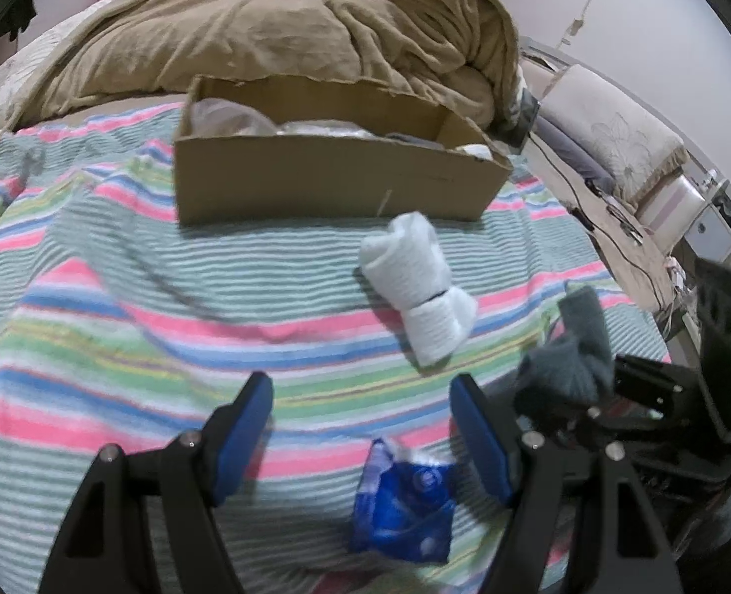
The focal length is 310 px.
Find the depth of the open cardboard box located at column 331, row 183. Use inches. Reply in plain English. Measured from the camera, the open cardboard box located at column 331, row 183 is 7 inches away.
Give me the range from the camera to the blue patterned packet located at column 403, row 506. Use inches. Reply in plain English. Relative to the camera, the blue patterned packet located at column 403, row 506 sits at a depth of 5 inches.
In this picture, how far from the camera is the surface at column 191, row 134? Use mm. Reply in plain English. The distance from the camera to the surface at column 191, row 134 is 147 millimeters.
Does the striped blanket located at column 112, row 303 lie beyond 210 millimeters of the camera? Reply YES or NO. NO
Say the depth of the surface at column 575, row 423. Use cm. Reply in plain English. The distance from the camera to the surface at column 575, row 423 is 12 centimeters.
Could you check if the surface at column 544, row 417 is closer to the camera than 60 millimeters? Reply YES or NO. NO
